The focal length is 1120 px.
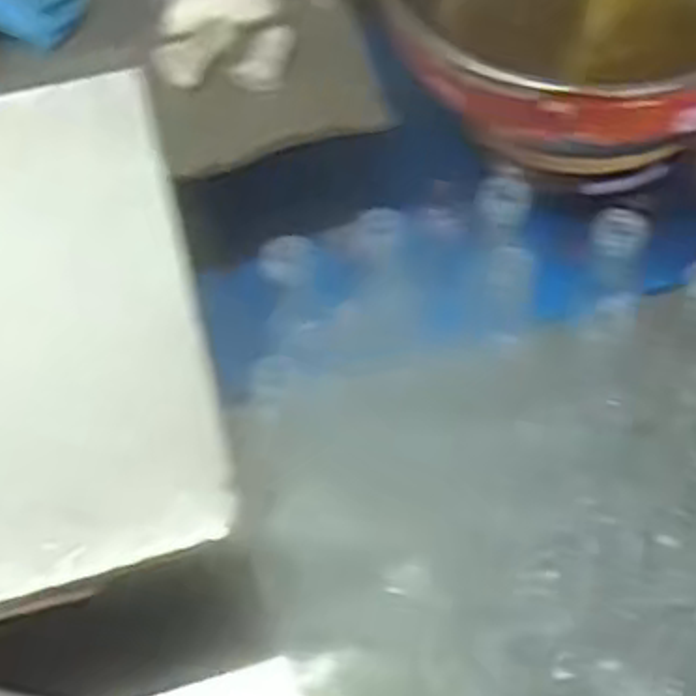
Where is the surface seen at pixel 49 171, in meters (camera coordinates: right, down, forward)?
(-0.209, -0.125, 0.821)

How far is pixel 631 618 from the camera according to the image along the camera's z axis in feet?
2.23

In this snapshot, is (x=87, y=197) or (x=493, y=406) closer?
(x=493, y=406)

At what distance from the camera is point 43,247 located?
2.511ft

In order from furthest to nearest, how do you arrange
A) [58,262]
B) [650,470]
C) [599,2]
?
[599,2], [58,262], [650,470]

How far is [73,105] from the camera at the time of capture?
0.88 m

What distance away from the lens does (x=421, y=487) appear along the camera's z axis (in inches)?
27.87

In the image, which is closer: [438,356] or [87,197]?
[438,356]

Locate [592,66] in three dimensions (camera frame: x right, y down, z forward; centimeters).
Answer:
(21.1, -24.4, 94.5)

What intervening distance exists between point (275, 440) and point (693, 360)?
0.860 feet

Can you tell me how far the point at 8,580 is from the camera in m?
0.69

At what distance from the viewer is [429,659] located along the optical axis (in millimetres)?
702

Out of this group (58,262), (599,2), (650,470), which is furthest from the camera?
(599,2)

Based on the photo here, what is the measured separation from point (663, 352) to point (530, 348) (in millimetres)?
82

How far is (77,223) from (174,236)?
64mm

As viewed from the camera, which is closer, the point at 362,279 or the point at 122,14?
the point at 362,279

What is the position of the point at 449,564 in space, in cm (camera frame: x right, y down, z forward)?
(6.5, 13.7, 70.5)

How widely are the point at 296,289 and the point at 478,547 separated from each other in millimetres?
198

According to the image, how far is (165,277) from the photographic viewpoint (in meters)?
0.77

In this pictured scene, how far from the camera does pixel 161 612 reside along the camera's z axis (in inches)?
27.69

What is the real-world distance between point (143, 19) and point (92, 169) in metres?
0.18

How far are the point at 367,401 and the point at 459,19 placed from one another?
0.41 m

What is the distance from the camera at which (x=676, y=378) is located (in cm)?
66.5
